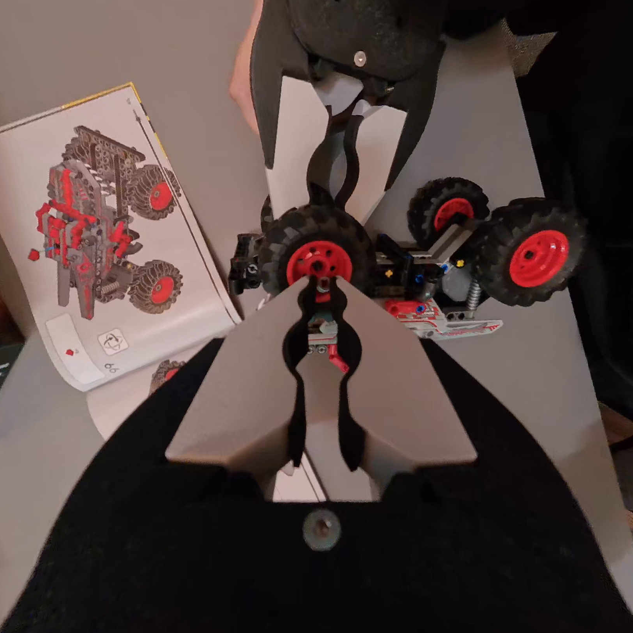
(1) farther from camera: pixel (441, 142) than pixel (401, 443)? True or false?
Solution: true
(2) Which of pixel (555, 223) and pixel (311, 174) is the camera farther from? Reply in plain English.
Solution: Looks like pixel (311, 174).
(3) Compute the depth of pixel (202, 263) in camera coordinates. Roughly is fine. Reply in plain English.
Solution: Somewhere near 24 centimetres.
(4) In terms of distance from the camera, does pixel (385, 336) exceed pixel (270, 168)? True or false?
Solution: false
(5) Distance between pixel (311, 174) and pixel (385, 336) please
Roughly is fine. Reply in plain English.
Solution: It comes to 19 centimetres.
